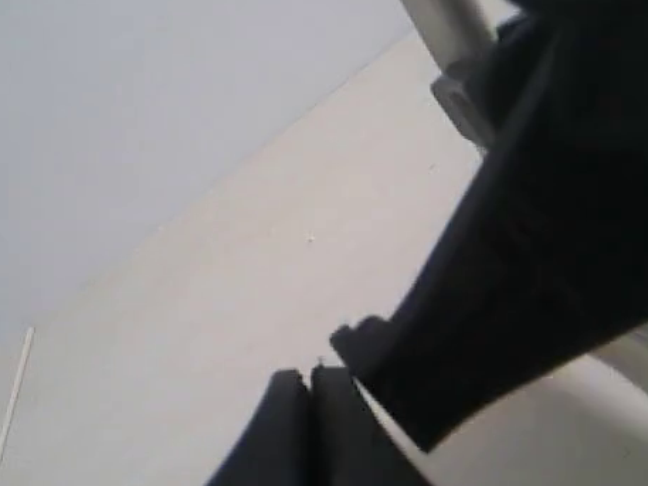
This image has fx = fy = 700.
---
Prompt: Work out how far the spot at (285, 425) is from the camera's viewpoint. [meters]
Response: 0.095

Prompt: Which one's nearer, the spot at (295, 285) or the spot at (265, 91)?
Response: spot at (295, 285)

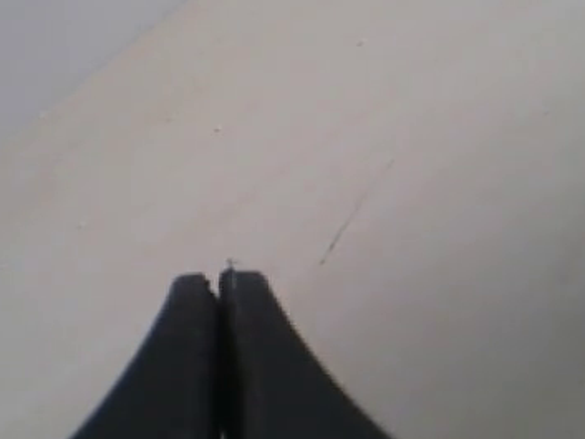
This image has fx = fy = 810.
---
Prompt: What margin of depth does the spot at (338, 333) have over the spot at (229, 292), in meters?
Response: 0.243

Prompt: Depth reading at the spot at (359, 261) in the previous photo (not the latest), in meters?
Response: 0.460

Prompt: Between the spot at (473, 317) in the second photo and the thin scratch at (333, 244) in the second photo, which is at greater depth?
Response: thin scratch at (333, 244) in the second photo

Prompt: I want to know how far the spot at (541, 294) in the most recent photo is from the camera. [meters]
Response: 0.316

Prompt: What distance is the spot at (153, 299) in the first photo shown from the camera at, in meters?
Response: 0.605

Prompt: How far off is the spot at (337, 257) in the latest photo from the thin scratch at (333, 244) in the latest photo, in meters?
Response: 0.008

